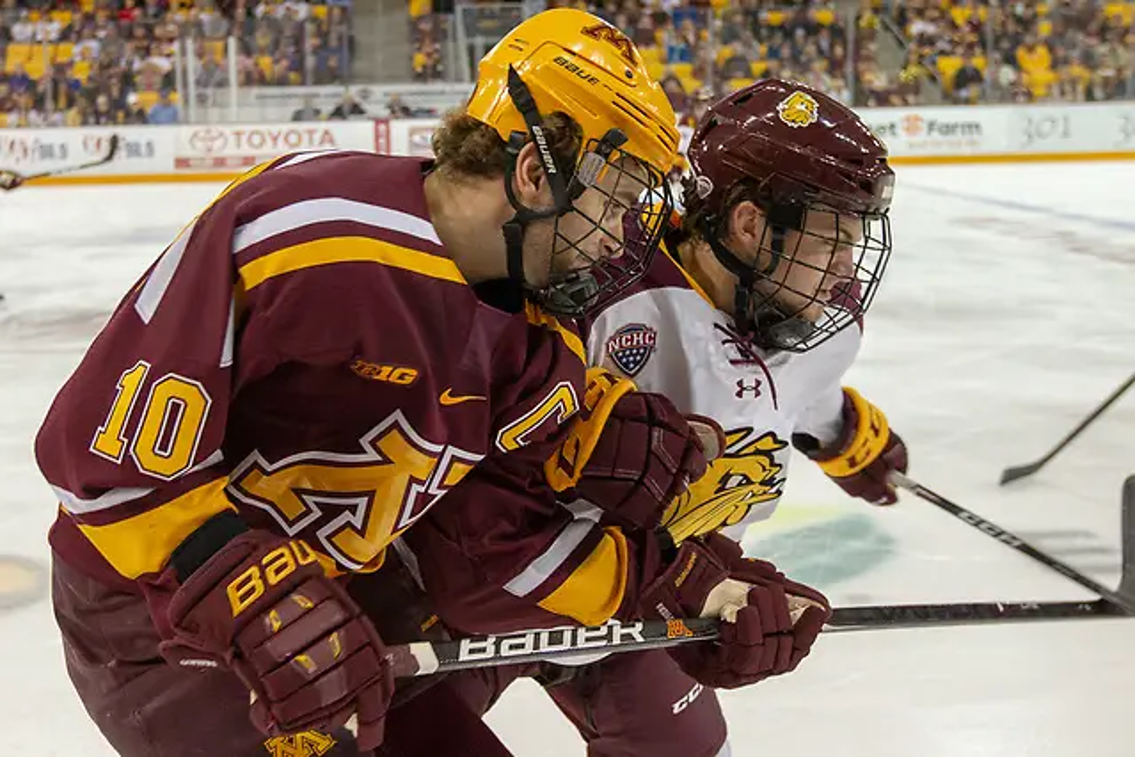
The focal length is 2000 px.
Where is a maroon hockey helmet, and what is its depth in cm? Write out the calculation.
Pixel: (796, 207)
Edge pixels: (764, 82), (825, 338)
Size in pixels = √((825 - 764)² + (338 - 82)²) = 263 px
Physical size ≈ 33.6 cm
Depth = focal length · physical size / size in pixels = 2000 · 33.6 / 263 = 255.5 cm
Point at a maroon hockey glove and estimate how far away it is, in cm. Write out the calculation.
Pixel: (283, 637)
Edge pixels: (174, 557), (382, 718)
Size in pixels = √((382 - 174)² + (718 - 557)²) = 263 px
Physical size ≈ 26.0 cm
Depth = focal length · physical size / size in pixels = 2000 · 26.0 / 263 = 197.7 cm
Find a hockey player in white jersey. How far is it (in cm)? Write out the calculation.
Pixel: (766, 301)
Edge pixels: (738, 532), (784, 84)
Size in pixels = √((784 - 738)² + (532 - 84)²) = 450 px
Physical size ≈ 58.0 cm
Depth = focal length · physical size / size in pixels = 2000 · 58.0 / 450 = 257.8 cm
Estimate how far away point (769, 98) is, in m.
2.61
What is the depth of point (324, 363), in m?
2.06
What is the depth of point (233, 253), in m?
2.01
